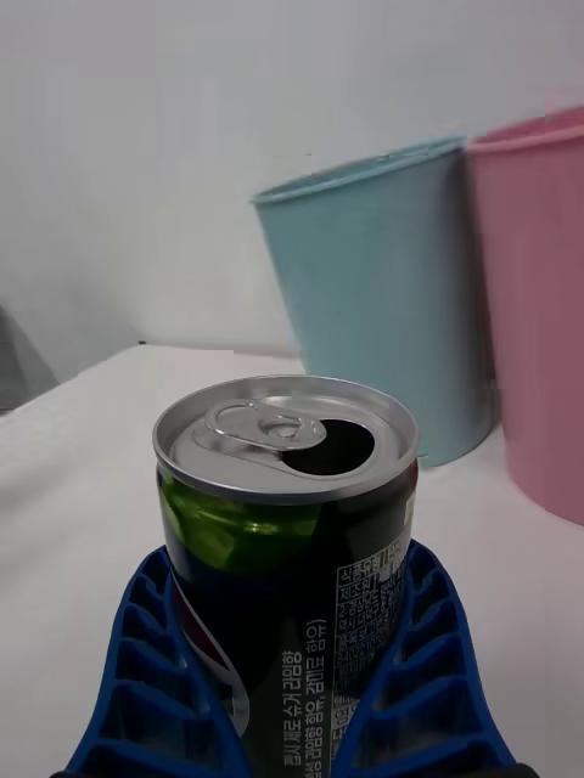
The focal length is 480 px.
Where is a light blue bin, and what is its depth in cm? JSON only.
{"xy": [388, 274], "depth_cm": 29.8}
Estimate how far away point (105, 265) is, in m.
0.854
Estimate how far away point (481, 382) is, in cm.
35.8
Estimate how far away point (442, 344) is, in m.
0.325
